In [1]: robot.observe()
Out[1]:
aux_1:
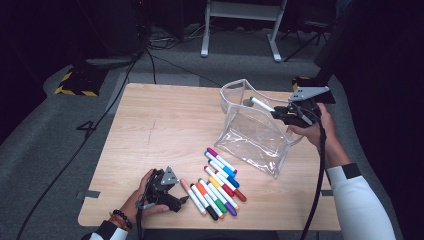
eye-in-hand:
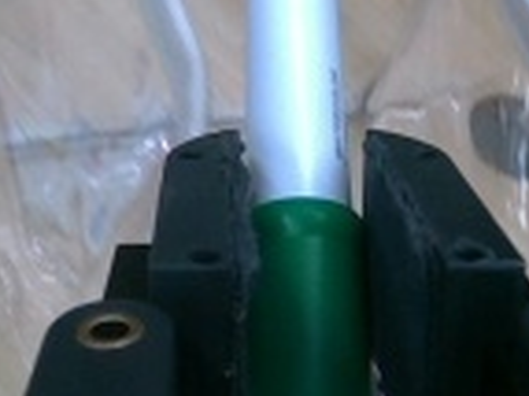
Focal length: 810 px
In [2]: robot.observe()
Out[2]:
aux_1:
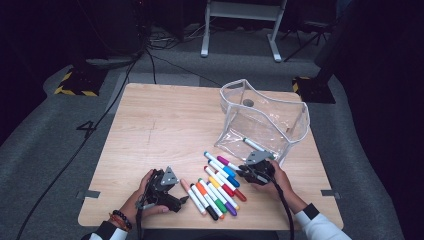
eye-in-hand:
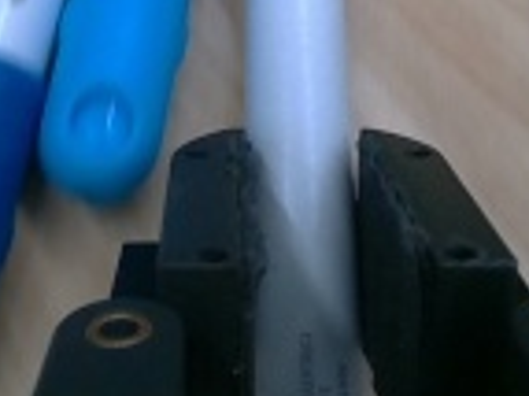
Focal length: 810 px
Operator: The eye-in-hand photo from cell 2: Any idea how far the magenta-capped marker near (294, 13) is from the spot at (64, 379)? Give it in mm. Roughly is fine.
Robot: 55 mm.
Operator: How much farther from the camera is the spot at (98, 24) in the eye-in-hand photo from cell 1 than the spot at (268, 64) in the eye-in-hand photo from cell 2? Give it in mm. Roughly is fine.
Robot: 270 mm.
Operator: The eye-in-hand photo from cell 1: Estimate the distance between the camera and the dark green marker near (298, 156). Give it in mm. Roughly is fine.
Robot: 103 mm.
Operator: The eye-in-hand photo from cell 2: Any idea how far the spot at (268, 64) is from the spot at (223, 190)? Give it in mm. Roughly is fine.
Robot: 23 mm.
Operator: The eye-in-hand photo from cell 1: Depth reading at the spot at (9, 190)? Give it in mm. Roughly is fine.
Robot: 321 mm.
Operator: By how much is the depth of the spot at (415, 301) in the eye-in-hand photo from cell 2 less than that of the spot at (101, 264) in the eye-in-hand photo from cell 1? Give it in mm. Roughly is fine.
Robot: 244 mm.
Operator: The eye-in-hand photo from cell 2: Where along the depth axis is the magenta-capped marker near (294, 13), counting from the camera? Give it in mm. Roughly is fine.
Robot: 99 mm.
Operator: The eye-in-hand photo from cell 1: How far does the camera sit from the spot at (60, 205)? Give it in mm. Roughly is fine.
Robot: 323 mm.
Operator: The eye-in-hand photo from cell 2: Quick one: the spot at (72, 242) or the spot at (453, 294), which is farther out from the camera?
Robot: The spot at (72, 242).
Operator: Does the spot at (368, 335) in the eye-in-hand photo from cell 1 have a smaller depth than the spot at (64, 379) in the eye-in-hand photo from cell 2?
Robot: No.
